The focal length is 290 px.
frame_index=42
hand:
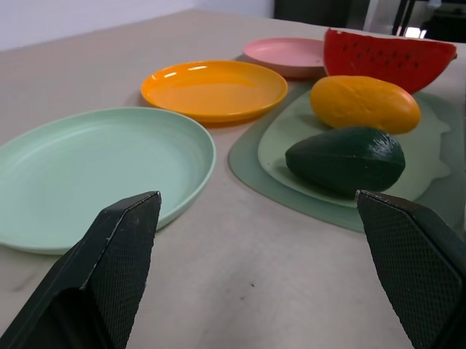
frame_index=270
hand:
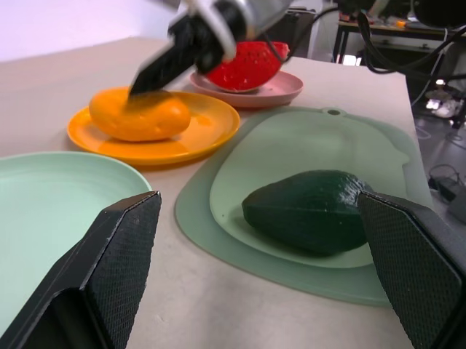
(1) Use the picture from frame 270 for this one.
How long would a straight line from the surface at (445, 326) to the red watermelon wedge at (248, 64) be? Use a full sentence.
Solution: The distance from the surface at (445, 326) to the red watermelon wedge at (248, 64) is 455 millimeters.
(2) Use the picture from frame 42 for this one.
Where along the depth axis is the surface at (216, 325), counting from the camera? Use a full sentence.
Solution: From where the picture was taken, the surface at (216, 325) is about 155 millimeters away.
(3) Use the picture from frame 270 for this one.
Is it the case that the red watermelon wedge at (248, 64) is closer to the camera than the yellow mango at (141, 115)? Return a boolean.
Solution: false
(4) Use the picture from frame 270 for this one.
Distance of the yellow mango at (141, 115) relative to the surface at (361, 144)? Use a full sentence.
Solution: The surface at (361, 144) and the yellow mango at (141, 115) are 250 millimeters apart.
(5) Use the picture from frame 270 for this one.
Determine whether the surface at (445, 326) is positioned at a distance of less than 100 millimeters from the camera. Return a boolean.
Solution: true
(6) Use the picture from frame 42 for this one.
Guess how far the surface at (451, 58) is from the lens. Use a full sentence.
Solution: The surface at (451, 58) sits 327 millimeters from the camera.
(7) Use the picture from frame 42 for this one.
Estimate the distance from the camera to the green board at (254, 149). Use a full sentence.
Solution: Along the camera's viewing axis, the green board at (254, 149) is 285 millimeters out.
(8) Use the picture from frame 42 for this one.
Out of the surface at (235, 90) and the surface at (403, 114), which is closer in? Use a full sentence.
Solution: Looking at the surface at (235, 90) and the surface at (403, 114), what sits nearer the lens is the surface at (403, 114).
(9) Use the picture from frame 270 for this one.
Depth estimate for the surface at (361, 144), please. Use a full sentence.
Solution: The surface at (361, 144) lies at roughly 337 millimeters from the camera.
